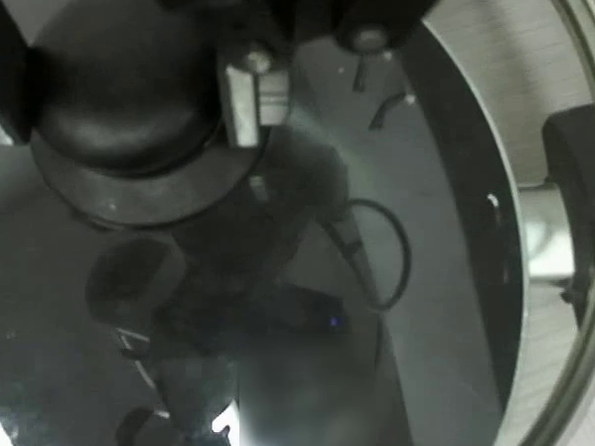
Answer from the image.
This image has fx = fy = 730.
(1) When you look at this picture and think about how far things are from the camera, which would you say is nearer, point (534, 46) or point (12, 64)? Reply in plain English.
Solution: The nearer one is point (12, 64).
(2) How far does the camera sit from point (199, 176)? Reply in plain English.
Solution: Approximately 16.6 cm.
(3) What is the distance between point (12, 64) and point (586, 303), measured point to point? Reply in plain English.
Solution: Best guess: 15.3 cm.
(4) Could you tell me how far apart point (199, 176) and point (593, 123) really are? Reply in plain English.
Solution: I get 11.6 cm.
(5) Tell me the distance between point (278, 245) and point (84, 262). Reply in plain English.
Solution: ~5.5 cm
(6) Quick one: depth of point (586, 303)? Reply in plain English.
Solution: The camera is 19.5 cm from point (586, 303).
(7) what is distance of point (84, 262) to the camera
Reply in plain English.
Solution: It's roughly 20.5 cm from the lens.
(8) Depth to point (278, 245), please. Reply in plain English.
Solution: Roughly 20.5 cm from the viewpoint.
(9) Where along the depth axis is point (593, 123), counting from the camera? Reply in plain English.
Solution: 20.9 cm from the camera.
